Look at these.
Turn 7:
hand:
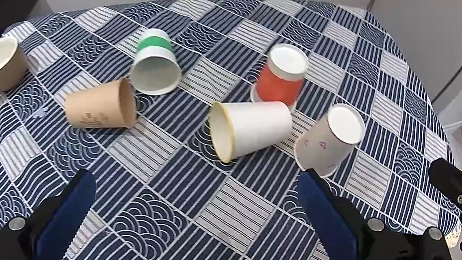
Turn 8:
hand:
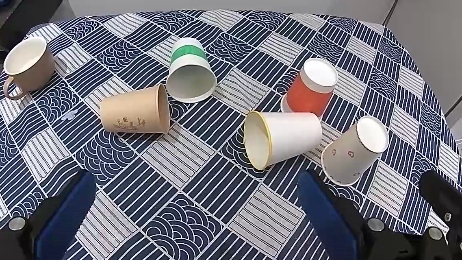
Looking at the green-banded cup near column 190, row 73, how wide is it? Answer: roughly 66 mm
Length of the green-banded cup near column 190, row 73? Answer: roughly 97 mm
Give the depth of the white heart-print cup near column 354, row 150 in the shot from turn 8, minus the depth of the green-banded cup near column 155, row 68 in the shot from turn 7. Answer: -102 mm
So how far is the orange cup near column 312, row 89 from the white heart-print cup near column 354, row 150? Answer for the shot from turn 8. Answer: roughly 97 mm
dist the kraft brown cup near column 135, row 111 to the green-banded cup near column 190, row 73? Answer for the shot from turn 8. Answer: roughly 101 mm
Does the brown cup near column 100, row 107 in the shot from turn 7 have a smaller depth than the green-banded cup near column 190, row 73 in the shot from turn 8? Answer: yes
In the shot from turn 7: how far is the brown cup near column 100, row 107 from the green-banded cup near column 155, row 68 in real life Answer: roughly 99 mm
